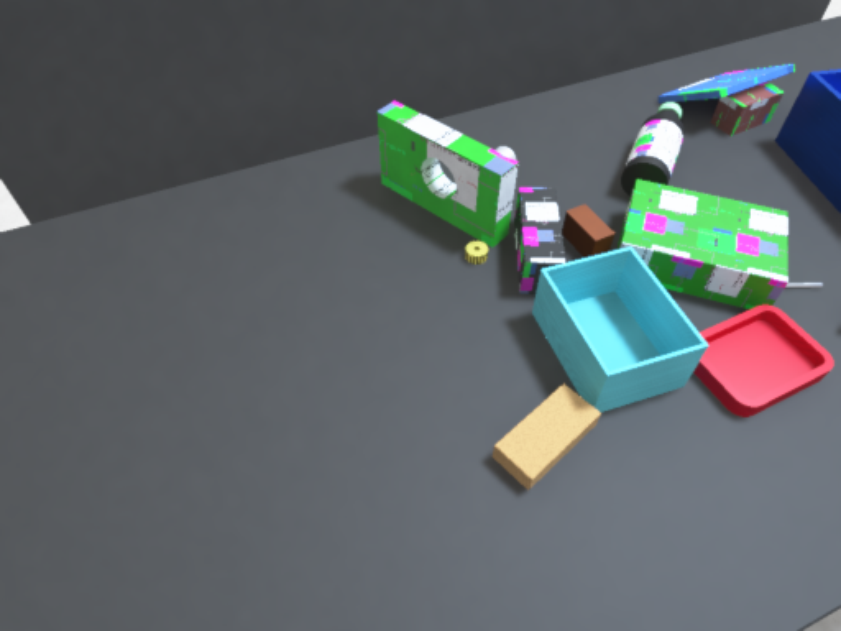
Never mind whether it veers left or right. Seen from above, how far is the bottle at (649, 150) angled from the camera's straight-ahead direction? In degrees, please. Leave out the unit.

25

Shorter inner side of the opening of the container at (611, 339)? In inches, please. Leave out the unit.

3.5

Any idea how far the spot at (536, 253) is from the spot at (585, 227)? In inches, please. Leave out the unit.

3.3

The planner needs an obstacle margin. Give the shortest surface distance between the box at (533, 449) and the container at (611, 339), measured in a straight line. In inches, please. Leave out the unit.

0.2

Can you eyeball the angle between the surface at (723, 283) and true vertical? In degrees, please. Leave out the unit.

0

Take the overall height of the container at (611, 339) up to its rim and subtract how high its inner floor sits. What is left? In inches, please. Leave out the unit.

2.4

